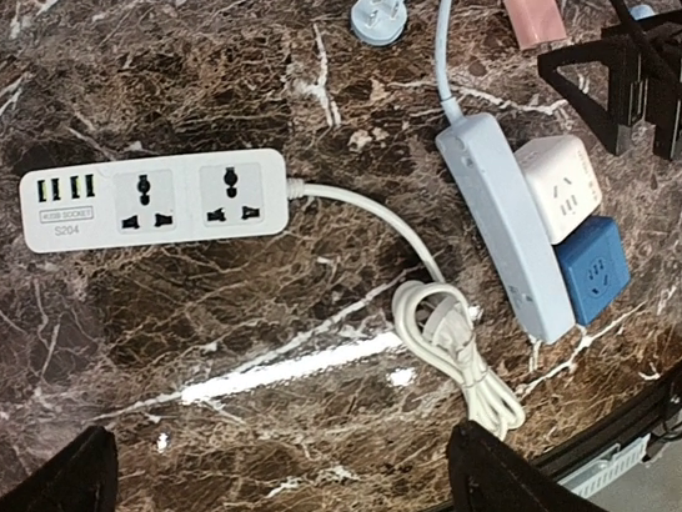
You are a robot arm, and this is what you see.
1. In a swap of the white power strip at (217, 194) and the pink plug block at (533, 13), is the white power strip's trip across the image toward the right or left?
right
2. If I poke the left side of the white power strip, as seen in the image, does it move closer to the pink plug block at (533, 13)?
yes
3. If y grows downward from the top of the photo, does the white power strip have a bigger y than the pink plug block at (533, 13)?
yes
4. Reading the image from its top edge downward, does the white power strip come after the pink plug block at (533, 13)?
yes
